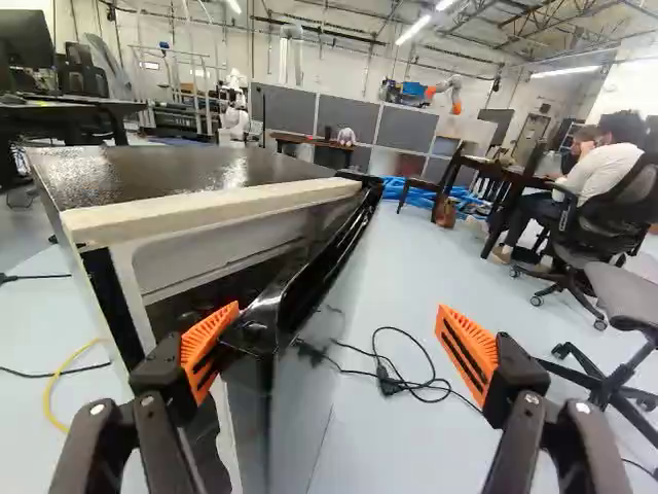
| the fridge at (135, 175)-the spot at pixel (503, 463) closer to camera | the spot at pixel (503, 463) |
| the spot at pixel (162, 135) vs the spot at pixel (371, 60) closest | the spot at pixel (162, 135) |
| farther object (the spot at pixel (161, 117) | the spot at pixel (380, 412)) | the spot at pixel (161, 117) |
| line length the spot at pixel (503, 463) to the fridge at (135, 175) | 0.45 metres |
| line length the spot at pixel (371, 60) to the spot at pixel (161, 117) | 5.23 metres |
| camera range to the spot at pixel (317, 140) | 3.09 metres |
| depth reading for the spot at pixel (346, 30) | 5.96 metres |
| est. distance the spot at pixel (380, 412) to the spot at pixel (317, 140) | 3.02 metres |
